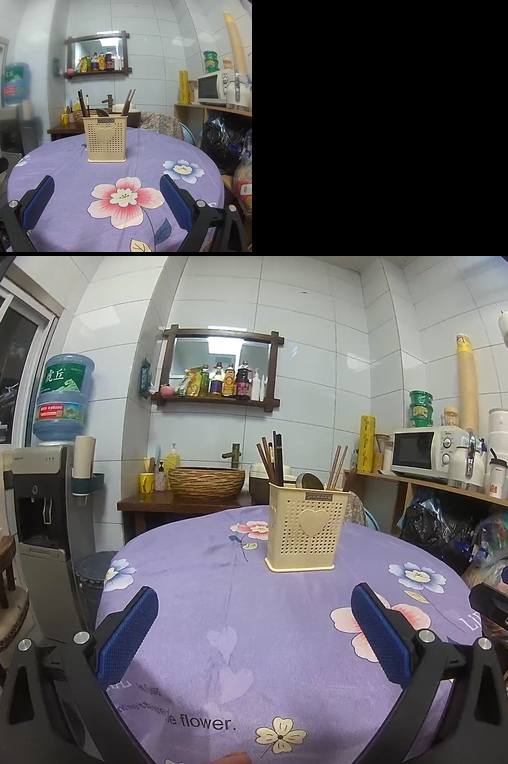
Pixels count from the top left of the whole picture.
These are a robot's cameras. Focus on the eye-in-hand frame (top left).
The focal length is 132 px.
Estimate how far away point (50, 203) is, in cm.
25.0
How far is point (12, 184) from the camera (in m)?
0.299
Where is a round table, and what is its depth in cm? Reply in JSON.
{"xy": [188, 146], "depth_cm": 53.4}
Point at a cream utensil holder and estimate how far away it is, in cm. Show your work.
Pixel: (106, 140)
Edges: (85, 138), (126, 138)
Apparent size = 126 - 85 = 41 px
True size ~ 13.1 cm
Distance from the camera = focal length * true size / apparent size = 132 * 13.1 / 41 = 42.2 cm
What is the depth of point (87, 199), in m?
0.270
